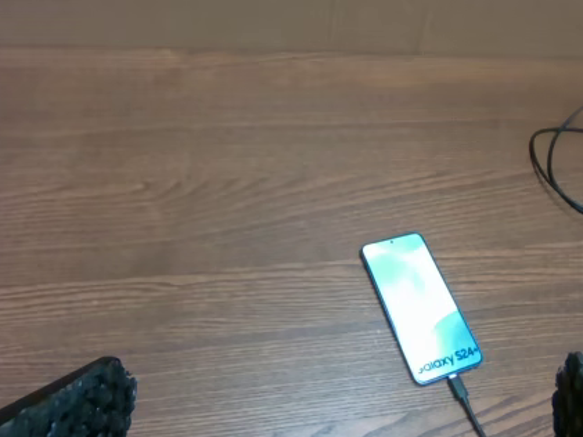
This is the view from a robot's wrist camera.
Q: How far must the jaws travel forward to reach the level of the phone @ 428,325?
(A) 15.8cm
(B) 29.4cm
A: (B) 29.4cm
Q: Quick one: lateral offset from the jaws to the phone @ 428,325?
(A) 8.1cm right
(B) 8.1cm left
A: (A) 8.1cm right
